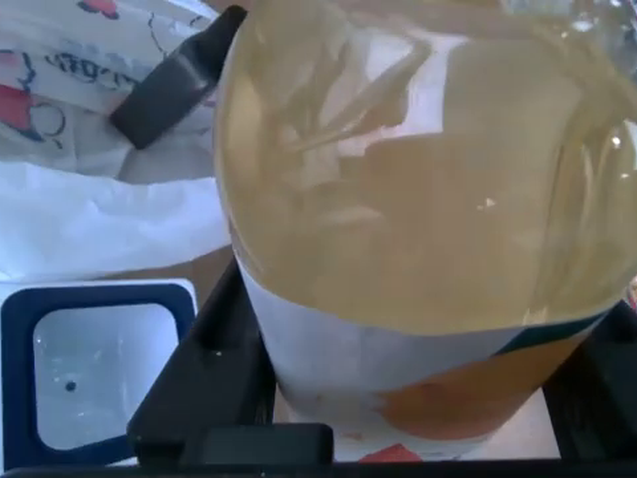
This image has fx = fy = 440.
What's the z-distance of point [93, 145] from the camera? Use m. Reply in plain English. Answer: It's roughly 0.341m from the lens.
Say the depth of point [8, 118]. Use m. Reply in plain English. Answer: Around 0.300m.
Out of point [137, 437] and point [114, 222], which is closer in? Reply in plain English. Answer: point [137, 437]
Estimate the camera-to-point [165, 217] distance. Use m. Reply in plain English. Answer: Approximately 0.267m.
